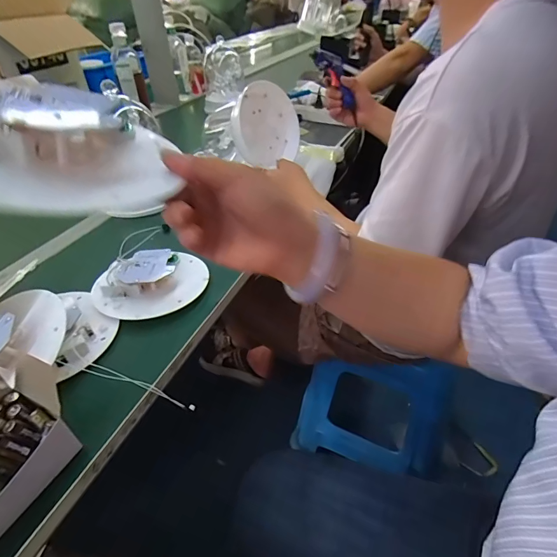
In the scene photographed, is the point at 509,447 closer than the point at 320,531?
No

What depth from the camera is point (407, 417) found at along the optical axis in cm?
106.2

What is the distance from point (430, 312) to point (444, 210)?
153 millimetres

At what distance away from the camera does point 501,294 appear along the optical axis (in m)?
0.253

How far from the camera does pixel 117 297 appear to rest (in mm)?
469

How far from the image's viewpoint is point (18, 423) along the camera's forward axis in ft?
1.009

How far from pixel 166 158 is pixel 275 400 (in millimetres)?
971

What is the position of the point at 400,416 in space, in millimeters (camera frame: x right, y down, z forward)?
(353, 399, 1069)

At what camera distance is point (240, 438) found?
1088 millimetres

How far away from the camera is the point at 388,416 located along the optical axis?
1.069m

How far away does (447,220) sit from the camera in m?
0.420

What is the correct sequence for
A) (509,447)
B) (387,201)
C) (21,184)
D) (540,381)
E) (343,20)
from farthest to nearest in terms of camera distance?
(343,20)
(509,447)
(387,201)
(540,381)
(21,184)

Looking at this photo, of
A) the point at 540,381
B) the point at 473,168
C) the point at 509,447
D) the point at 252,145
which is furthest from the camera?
the point at 509,447

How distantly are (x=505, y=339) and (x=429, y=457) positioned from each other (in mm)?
937

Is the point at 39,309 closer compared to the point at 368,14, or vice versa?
the point at 39,309

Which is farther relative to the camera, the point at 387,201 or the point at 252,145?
the point at 252,145

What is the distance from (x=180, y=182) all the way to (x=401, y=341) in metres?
0.228

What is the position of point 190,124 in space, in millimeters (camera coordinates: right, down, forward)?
(-290, -506, 1220)

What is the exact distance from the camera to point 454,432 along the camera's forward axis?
1046 millimetres

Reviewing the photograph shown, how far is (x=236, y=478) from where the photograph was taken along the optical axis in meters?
1.035

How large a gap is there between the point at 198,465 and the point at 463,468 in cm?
72.4

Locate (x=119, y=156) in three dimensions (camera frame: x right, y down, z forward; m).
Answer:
(-0.107, -0.083, 0.250)

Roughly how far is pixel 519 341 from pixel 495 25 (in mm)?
324
